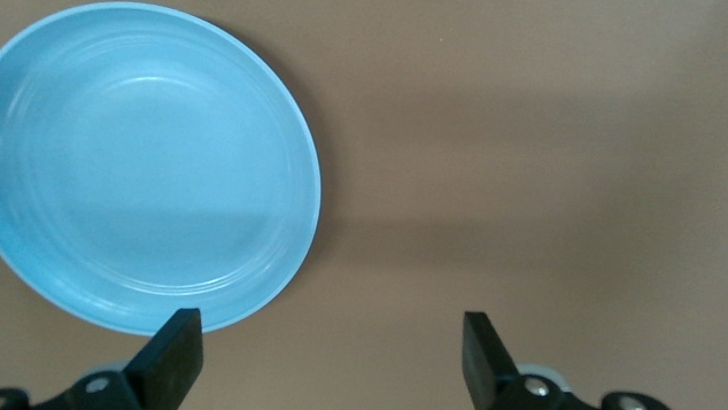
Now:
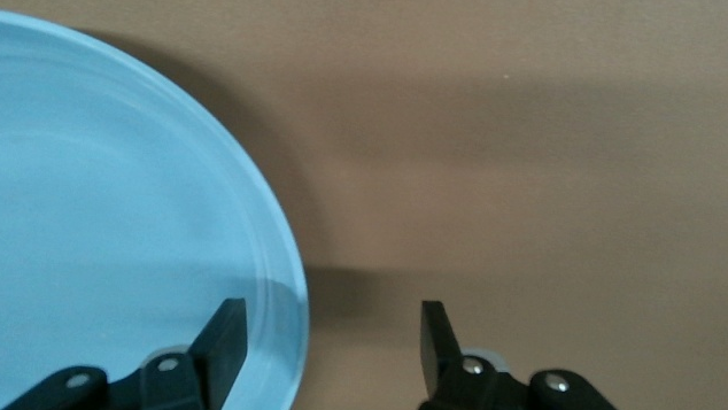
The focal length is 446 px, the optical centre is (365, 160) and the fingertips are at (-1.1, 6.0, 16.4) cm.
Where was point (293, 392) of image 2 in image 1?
[288, 280]
